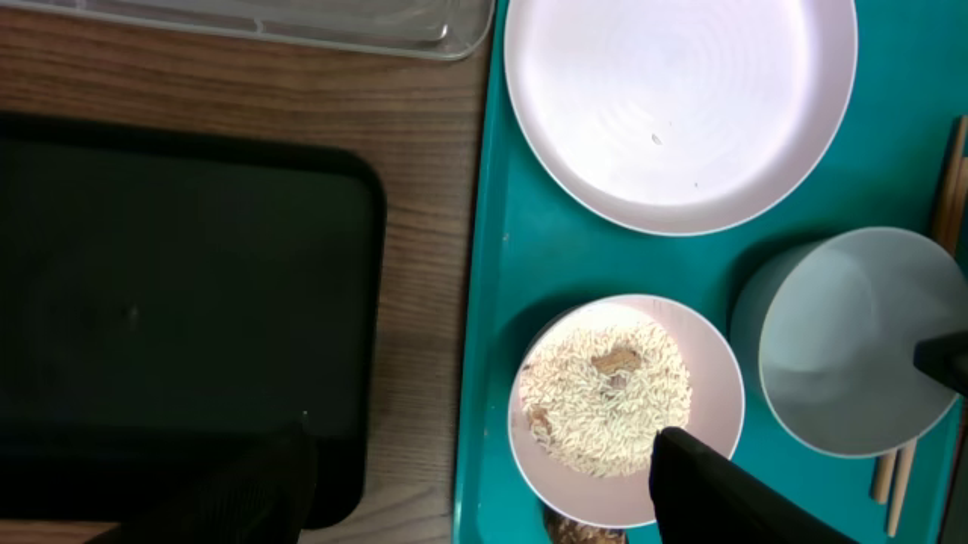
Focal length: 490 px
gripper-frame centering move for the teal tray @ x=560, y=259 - right: 4.2 cm / down: 4.1 cm
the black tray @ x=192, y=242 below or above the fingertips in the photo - above
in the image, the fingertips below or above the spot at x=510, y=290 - below
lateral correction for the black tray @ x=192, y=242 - left
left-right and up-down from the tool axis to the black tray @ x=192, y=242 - left: 15.3 cm / down: 2.6 cm
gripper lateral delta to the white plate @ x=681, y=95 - right: 10.7 cm
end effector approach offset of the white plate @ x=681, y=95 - 21.3 cm
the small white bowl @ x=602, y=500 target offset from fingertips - right: 6.3 cm / down: 15.1 cm / forward: 11.0 cm
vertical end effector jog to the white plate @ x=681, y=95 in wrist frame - up: 4.2 cm
